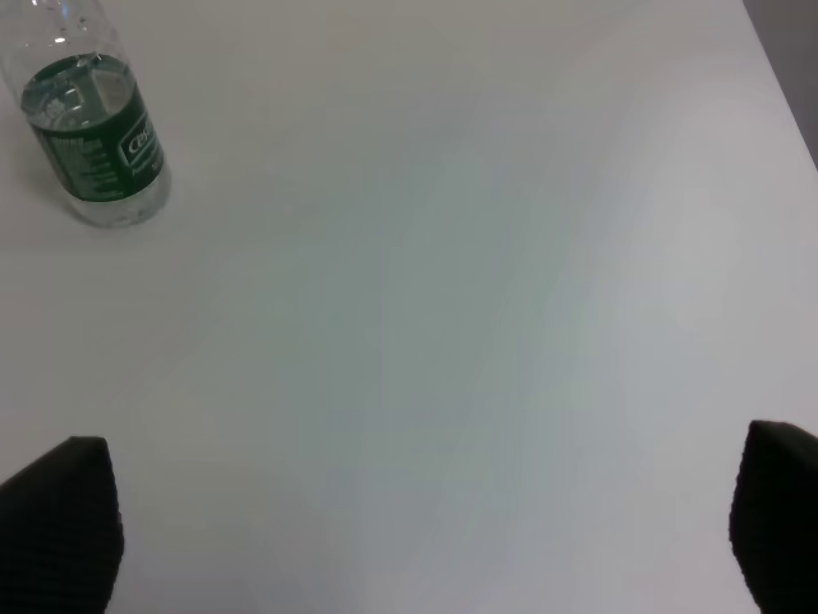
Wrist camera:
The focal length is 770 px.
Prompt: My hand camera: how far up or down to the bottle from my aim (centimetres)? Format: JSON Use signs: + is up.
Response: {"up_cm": 0.3}

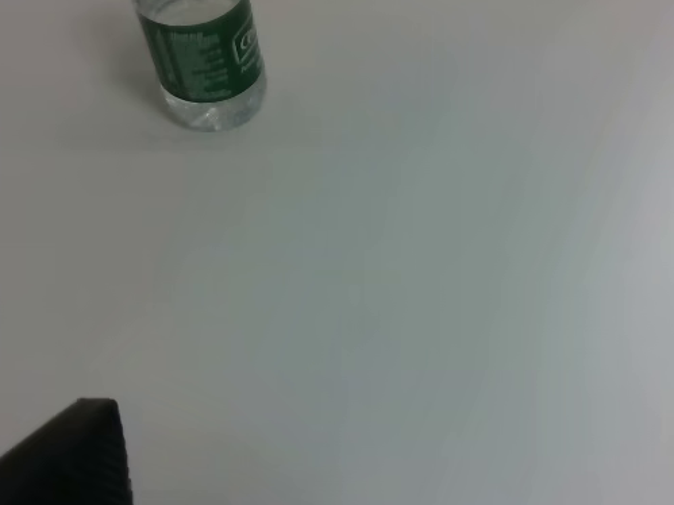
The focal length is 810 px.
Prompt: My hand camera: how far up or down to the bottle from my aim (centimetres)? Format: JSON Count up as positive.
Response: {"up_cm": 1.9}

